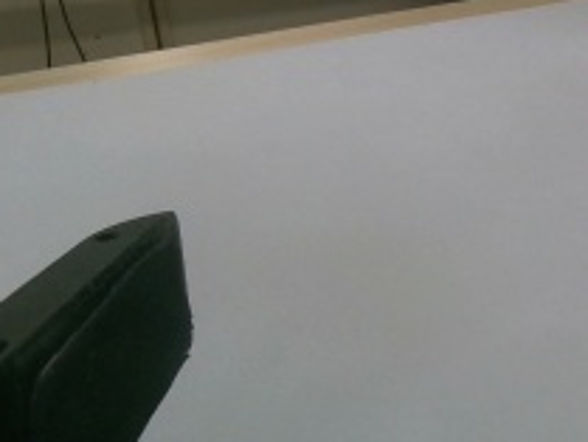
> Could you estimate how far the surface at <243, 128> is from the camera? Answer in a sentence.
Measured from the camera, the surface at <243, 128> is 342 mm away.
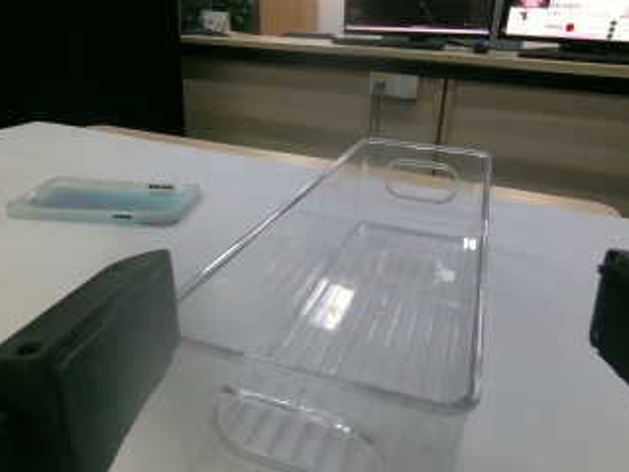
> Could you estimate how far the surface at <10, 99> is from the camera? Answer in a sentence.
Measured from the camera, the surface at <10, 99> is 1135 mm away.
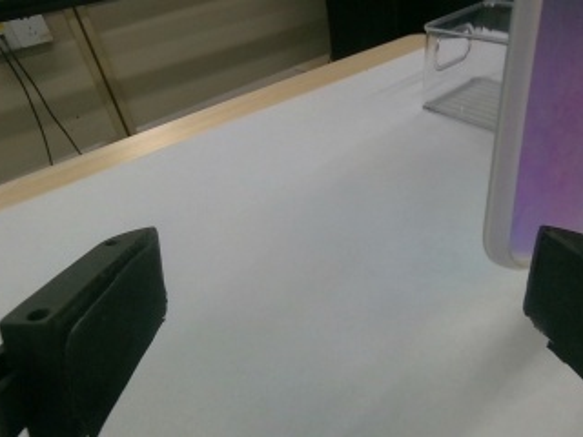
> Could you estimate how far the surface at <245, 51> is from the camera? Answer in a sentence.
Measured from the camera, the surface at <245, 51> is 1588 mm away.
